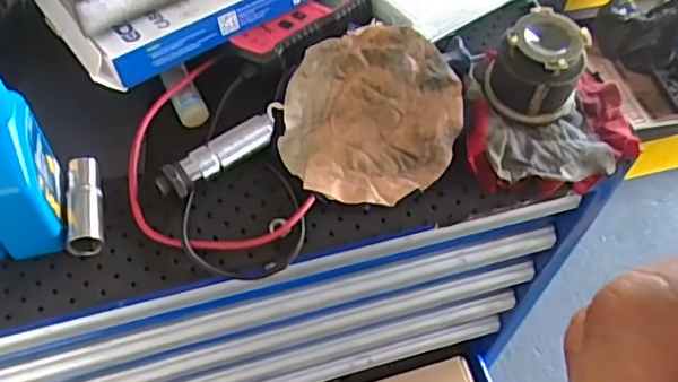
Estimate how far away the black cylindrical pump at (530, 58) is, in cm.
56.8
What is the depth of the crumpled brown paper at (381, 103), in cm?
56.1
